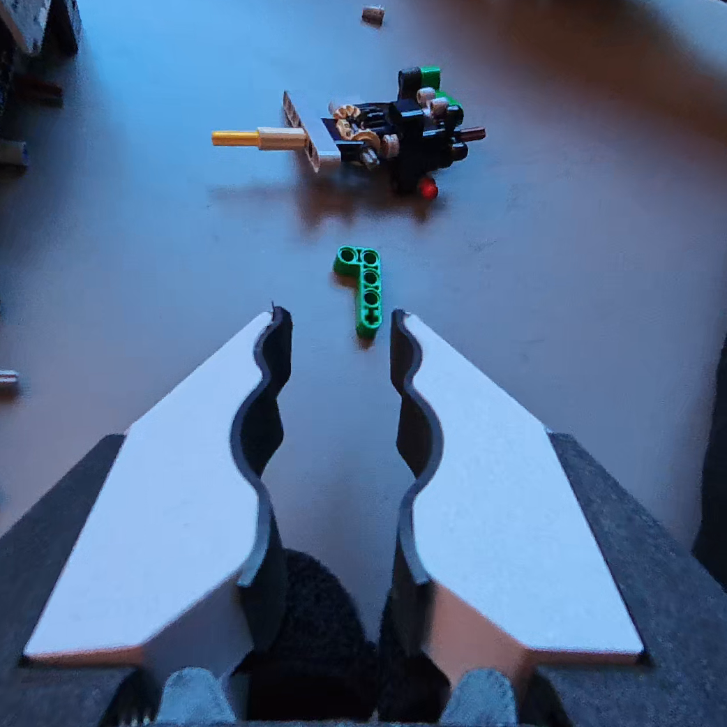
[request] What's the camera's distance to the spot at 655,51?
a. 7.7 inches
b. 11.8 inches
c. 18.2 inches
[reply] b
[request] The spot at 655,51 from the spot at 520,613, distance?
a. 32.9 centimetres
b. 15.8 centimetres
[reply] a
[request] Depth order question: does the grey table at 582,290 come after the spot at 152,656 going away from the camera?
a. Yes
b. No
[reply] a
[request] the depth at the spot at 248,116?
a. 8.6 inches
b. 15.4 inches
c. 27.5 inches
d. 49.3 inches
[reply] a
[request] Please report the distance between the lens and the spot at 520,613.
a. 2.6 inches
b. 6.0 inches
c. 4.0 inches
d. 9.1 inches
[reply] a
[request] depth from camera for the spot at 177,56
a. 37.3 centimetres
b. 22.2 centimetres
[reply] b
